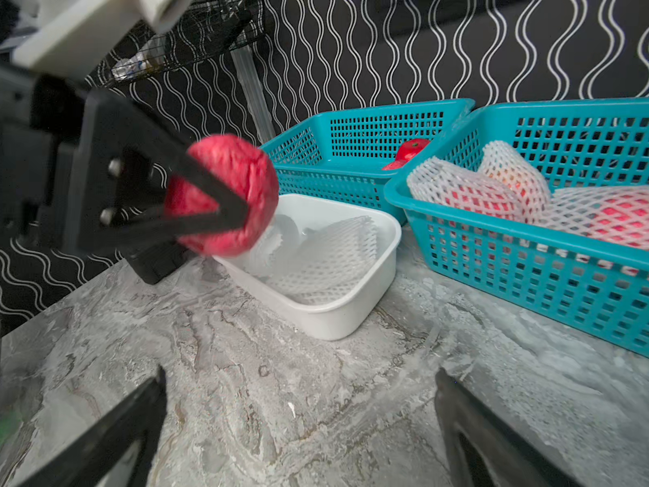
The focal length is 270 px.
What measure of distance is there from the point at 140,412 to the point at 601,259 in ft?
0.860

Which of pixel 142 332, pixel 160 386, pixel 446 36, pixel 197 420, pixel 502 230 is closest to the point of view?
pixel 160 386

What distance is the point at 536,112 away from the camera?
14.18 inches

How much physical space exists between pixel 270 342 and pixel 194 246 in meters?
0.178

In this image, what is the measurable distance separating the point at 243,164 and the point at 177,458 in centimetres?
24.9

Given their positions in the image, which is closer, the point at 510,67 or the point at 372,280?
the point at 372,280

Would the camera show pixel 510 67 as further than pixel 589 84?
Yes

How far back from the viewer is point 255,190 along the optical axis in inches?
6.47

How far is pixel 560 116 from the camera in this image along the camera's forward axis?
0.347 meters

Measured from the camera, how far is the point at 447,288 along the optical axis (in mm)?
319

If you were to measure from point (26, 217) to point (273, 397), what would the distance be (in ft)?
0.745

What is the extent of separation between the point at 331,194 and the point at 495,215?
23.9 centimetres

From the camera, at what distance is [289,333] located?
314 millimetres

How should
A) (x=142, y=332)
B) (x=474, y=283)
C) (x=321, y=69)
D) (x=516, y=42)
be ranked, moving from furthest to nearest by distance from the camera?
(x=321, y=69) → (x=516, y=42) → (x=142, y=332) → (x=474, y=283)

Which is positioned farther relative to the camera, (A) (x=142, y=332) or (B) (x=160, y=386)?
(A) (x=142, y=332)

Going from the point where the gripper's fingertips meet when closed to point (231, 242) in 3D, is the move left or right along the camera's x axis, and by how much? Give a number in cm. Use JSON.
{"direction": "left", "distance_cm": 5.3}

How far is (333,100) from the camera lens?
0.642m

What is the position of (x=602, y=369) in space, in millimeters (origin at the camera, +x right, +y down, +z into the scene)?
(212, 90, 230)

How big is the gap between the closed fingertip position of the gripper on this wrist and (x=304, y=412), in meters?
0.175

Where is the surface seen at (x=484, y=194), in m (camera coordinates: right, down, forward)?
(0.142, -0.041, 0.256)

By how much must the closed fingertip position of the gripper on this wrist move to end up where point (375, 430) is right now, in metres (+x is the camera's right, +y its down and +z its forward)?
(0.047, 0.091, 0.129)

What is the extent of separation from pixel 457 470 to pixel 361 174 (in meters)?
0.300

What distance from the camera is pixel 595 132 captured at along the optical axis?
0.338m

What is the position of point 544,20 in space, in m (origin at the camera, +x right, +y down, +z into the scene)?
(0.290, -0.275, 0.381)

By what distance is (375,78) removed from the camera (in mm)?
557

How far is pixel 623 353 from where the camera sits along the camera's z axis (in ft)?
0.771

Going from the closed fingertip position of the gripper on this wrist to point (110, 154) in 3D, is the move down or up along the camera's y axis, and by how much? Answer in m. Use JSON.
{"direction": "up", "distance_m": 0.085}
